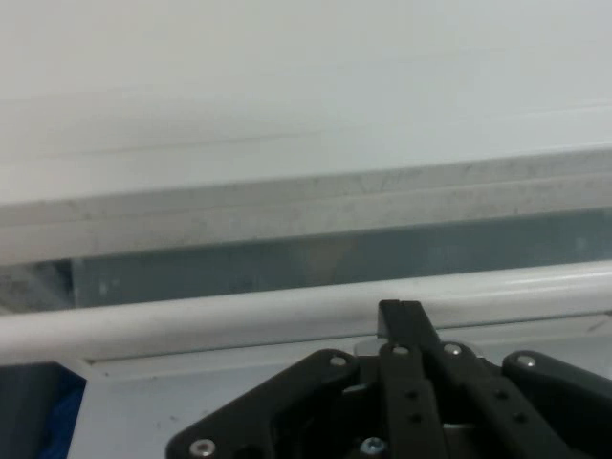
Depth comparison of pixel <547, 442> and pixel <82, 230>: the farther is pixel <82, 230>.
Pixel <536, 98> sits twenty-five centimetres from the camera.
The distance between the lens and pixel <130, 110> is twenty-five centimetres.
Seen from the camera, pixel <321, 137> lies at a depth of twenty-four centimetres.
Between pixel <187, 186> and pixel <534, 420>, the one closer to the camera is pixel <534, 420>.
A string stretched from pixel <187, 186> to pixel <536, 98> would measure fifteen centimetres.
